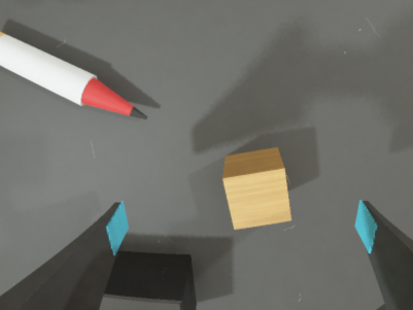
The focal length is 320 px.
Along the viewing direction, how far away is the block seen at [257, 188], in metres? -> roughly 0.152 metres
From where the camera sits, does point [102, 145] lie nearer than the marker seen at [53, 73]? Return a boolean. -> false
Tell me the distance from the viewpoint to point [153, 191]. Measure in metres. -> roughly 0.192 metres
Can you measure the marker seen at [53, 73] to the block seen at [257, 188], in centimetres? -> roughly 12.0 centimetres
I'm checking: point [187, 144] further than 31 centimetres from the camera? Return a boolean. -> false
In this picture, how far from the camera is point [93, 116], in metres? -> roughly 0.179 metres
